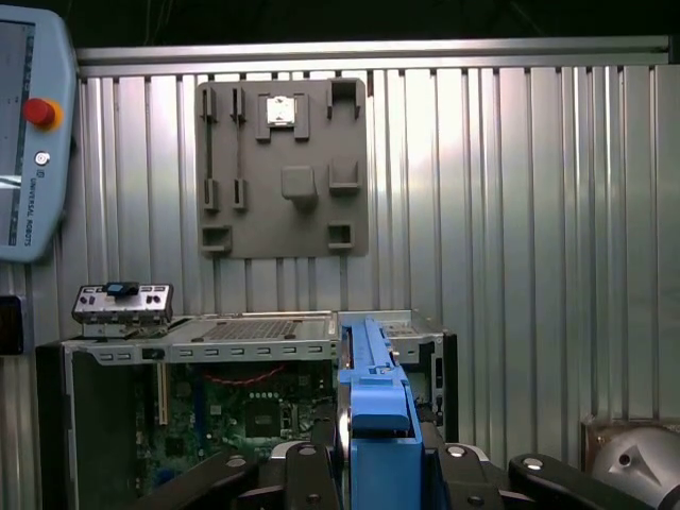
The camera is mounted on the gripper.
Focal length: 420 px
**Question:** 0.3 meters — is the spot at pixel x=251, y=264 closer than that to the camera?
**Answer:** no

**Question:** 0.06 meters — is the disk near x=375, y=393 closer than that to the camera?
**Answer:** no

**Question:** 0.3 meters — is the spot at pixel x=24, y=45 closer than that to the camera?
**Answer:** no

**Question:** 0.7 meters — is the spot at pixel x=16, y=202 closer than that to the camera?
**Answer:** yes

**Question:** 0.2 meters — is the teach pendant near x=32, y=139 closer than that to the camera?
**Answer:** no

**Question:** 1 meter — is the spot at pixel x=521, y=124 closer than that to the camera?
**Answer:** yes

